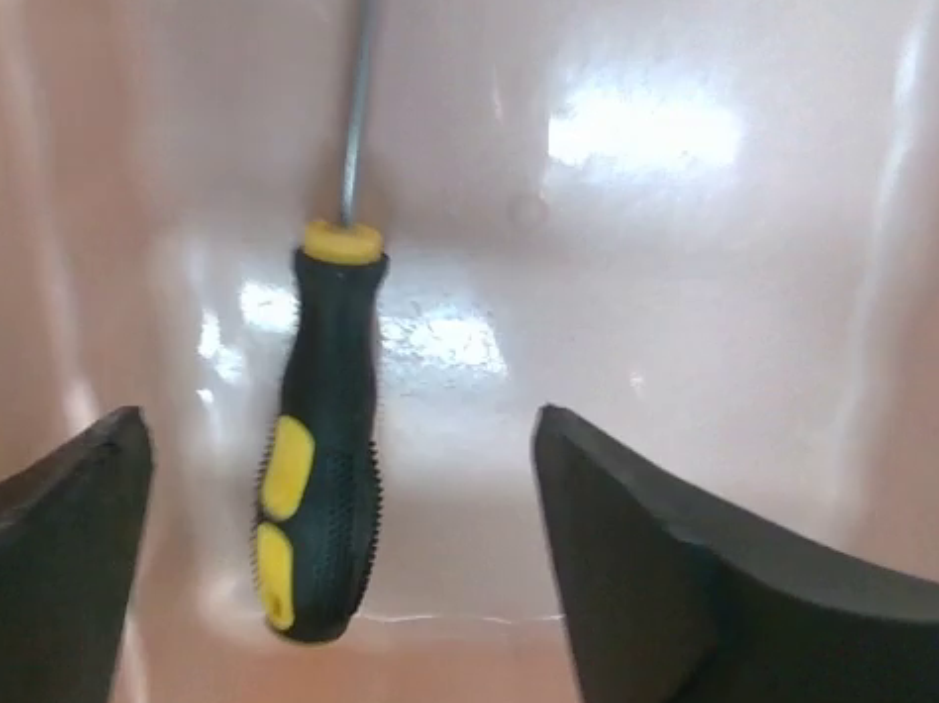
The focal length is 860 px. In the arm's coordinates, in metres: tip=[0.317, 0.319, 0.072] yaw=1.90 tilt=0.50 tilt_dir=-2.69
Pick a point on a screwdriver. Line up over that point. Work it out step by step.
Screwdriver: at (321, 456)
Where the gripper would land: (359, 342)
Error right in the picture: about -0.007 m
Error up in the picture: about -0.025 m
Picture right, in the arm's axes = (cos(yaw), sin(yaw)) = (cos(1.90), sin(1.90)) = (-0.323, 0.946)
Picture up, in the arm's axes = (-sin(yaw), cos(yaw)) = (-0.946, -0.323)
Move = error right * picture right + error up * picture up = -0.007 * (-0.323, 0.946) + (-0.025) * (-0.946, -0.323) = (0.026, 0.001) m
Target = tip + move = (0.317, 0.319) + (0.026, 0.001) = (0.343, 0.320) m
Length of the move = sqrt(0.026^2 + 0.001^2) = 0.026 m
Already lined up (within 0.02 m)? 0.026 >= 0.02, so no
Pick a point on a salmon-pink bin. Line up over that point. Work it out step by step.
Salmon-pink bin: at (781, 238)
Where the gripper would land: (359, 342)
Error right in the picture: about 0.090 m
Error up in the picture: about 0.021 m
Picture right, in the arm's axes = (cos(yaw), sin(yaw)) = (cos(1.90), sin(1.90)) = (-0.323, 0.946)
Picture up, in the arm's axes = (-sin(yaw), cos(yaw)) = (-0.946, -0.323)
Move = error right * picture right + error up * picture up = 0.090 * (-0.323, 0.946) + 0.021 * (-0.946, -0.323) = (-0.049, 0.078) m
Target = tip + move = (0.317, 0.319) + (-0.049, 0.078) = (0.268, 0.397) m
Length of the move = sqrt((-0.049)^2 + 0.078^2) = 0.092 m
Already lined up (within 0.02 m)? 0.092 >= 0.02, so no
